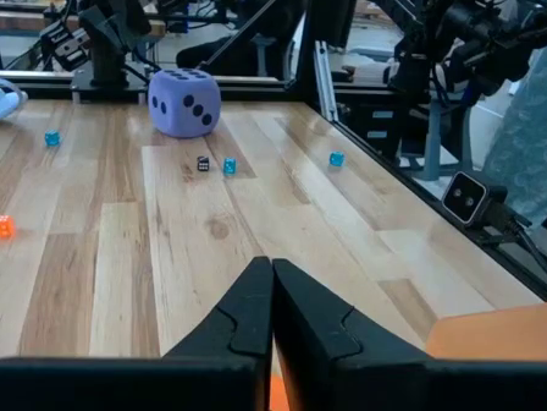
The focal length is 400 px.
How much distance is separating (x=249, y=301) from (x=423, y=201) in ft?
1.262

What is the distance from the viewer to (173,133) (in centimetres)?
51.9

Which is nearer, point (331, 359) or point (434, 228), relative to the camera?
point (331, 359)

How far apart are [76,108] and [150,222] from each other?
35.6 centimetres

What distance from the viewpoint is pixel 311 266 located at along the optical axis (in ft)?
1.032

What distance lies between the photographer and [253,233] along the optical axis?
339 mm

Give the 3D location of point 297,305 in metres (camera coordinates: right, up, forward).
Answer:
(0.004, -0.019, 0.078)

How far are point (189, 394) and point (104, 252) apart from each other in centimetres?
27.9

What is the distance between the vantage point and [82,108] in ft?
1.911

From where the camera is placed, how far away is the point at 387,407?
0.142 ft

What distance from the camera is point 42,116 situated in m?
0.533

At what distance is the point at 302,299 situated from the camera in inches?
3.18

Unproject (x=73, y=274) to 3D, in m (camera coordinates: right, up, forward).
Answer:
(-0.140, -0.049, 0.264)

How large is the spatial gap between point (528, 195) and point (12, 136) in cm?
216.3

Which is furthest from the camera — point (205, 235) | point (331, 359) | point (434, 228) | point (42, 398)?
point (434, 228)

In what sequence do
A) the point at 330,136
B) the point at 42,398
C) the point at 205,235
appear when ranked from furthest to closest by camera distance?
1. the point at 330,136
2. the point at 205,235
3. the point at 42,398

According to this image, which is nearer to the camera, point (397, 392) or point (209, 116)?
point (397, 392)

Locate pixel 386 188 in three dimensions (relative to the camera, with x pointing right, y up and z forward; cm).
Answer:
(12.0, 1.7, 44.0)

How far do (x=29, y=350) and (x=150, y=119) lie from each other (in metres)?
0.420

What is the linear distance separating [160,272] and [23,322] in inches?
3.62

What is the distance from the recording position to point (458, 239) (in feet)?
1.235

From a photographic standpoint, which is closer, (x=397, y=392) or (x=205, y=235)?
(x=397, y=392)

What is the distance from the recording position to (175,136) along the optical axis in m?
0.522
